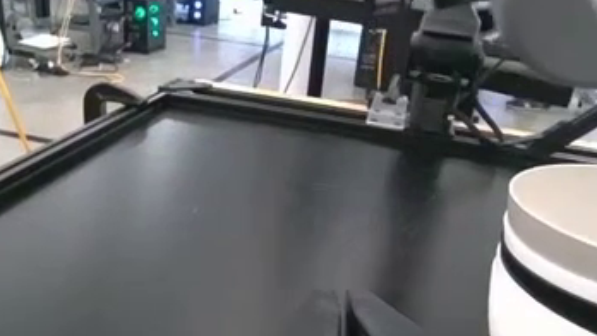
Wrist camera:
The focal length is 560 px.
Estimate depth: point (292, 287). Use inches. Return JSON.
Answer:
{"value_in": 16.2}
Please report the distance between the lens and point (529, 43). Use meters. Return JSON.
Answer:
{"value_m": 0.355}
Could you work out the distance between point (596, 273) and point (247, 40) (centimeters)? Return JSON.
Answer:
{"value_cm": 586.9}
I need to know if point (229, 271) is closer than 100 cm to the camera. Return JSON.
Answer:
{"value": true}
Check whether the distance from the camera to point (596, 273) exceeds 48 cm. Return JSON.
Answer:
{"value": false}
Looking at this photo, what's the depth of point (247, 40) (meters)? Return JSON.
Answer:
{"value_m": 5.926}
